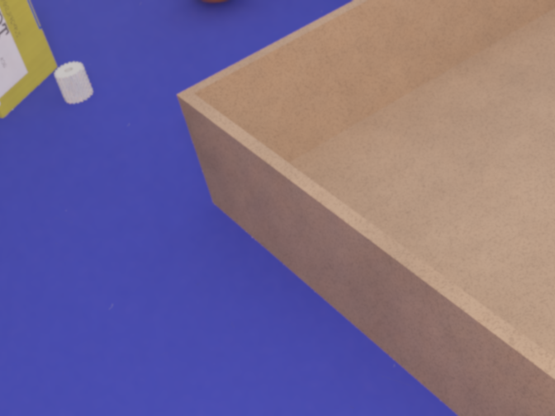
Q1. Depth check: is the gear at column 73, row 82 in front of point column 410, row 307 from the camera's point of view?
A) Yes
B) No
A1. B

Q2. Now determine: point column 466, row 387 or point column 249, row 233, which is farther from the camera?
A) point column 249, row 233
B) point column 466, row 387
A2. A

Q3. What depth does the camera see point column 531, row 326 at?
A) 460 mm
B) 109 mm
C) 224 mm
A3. A

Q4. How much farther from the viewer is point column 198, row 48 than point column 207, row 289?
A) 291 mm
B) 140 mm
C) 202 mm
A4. C

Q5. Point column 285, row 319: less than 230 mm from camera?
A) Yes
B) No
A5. B

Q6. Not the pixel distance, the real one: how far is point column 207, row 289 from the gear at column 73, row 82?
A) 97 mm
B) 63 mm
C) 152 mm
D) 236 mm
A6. D

